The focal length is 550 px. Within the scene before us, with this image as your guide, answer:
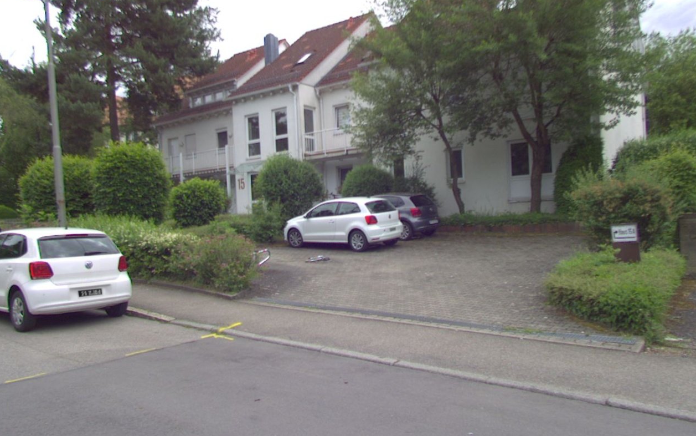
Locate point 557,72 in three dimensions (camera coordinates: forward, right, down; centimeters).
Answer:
(1874, 688, -465)

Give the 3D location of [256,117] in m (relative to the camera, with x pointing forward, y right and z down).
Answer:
(28.03, -4.72, -5.01)

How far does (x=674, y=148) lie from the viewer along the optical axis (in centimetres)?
1045

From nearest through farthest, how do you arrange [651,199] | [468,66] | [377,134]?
[651,199], [468,66], [377,134]

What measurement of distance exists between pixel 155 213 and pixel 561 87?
12.7 metres

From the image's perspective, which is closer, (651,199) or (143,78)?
(651,199)

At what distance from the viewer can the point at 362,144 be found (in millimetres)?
20643

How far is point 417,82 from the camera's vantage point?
752 inches

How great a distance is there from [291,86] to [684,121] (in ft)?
53.6

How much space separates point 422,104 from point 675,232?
49.7 ft

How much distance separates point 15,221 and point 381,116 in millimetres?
12664

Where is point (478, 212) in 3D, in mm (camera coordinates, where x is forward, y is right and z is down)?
(14221, 3275, -139)

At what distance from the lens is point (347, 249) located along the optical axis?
937 centimetres

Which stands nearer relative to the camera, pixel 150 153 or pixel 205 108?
pixel 150 153

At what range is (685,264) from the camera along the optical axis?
6953 millimetres

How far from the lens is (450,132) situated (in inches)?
829

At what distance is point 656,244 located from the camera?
648 cm

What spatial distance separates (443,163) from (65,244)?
1569 centimetres

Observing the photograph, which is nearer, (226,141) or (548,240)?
(548,240)

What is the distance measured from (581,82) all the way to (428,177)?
502 cm

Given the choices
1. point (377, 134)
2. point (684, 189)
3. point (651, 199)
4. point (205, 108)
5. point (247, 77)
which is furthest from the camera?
point (205, 108)

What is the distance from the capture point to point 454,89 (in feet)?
56.0

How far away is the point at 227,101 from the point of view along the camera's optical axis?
96.2 feet
